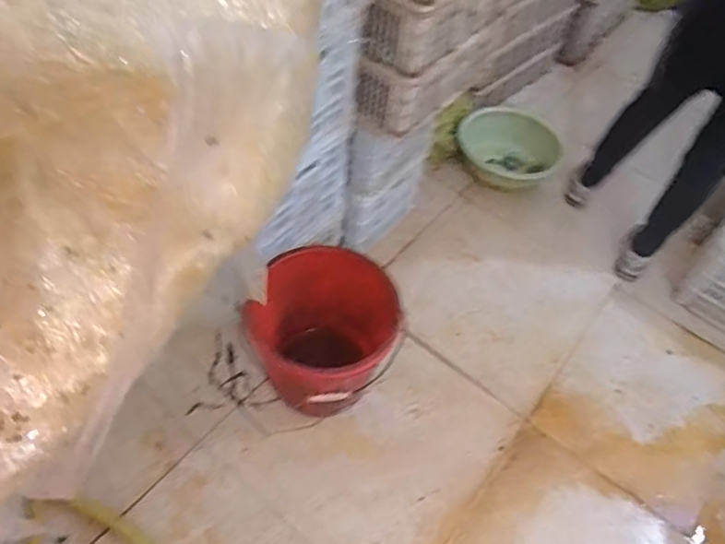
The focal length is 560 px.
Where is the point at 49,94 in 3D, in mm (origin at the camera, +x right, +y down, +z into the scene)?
(-162, -92, 289)

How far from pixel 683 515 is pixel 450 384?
0.67 metres

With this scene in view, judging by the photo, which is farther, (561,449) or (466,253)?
(466,253)

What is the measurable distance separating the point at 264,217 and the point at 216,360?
1.24 m

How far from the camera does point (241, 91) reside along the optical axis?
307 millimetres

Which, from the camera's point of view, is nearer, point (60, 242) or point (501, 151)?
point (60, 242)

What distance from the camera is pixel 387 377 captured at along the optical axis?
1.59m

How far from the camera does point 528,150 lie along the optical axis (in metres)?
2.21

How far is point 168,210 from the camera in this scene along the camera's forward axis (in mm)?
339

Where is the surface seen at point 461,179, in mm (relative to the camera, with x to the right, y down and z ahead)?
(384, -359, 2166)

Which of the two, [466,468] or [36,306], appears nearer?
[36,306]

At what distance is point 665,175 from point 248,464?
5.184 ft

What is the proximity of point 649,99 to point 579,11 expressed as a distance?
978 mm

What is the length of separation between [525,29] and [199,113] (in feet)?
7.41

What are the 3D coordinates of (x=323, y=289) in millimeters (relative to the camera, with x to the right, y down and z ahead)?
(-110, 48, 1565)

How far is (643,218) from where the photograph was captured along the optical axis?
1.97m

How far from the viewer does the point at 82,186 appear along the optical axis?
1.052 feet

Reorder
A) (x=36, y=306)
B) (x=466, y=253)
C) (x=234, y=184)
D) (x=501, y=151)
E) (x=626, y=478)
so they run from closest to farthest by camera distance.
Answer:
(x=36, y=306)
(x=234, y=184)
(x=626, y=478)
(x=466, y=253)
(x=501, y=151)

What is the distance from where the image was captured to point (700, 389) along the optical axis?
1676 mm

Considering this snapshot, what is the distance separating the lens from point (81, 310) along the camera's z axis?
12.24 inches

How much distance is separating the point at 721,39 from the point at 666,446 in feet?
3.69

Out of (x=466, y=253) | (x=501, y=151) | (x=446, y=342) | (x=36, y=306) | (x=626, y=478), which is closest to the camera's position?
(x=36, y=306)

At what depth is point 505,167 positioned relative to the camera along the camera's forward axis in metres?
2.19
